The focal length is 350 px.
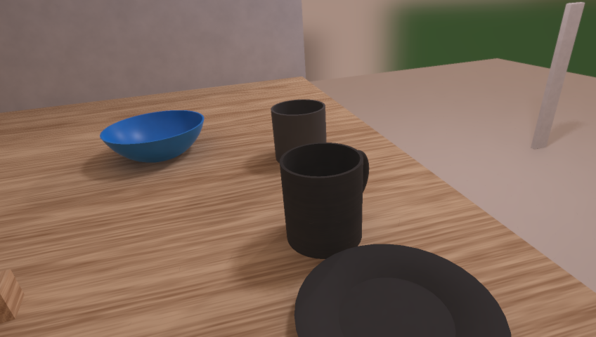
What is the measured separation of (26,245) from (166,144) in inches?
8.41

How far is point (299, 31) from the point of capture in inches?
41.36

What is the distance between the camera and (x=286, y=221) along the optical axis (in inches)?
14.18

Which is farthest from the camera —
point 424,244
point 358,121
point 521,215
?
point 521,215

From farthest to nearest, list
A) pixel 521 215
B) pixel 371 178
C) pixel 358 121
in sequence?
pixel 521 215 → pixel 358 121 → pixel 371 178

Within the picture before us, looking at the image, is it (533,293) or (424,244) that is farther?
(424,244)

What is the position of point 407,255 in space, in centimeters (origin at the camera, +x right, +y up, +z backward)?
(10.1, -8.0, -32.5)

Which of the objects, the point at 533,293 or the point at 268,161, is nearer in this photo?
the point at 533,293

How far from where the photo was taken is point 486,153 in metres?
2.621

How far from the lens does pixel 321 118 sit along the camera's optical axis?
1.691 ft

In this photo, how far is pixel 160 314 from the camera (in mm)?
298

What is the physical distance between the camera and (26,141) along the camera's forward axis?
72.2 centimetres

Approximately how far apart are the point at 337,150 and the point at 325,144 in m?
0.015

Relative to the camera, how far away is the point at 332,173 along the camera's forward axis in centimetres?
38.8

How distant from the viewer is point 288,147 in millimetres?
521

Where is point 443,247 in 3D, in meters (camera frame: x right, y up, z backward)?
(0.144, -0.078, -0.350)

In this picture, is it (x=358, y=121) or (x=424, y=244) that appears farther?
(x=358, y=121)

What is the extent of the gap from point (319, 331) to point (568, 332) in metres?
0.182

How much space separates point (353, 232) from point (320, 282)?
65 mm

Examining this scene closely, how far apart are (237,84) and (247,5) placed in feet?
0.728

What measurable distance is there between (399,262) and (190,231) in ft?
0.755

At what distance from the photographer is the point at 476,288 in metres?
0.283

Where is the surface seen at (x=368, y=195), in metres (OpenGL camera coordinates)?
(0.089, -0.034, -0.446)
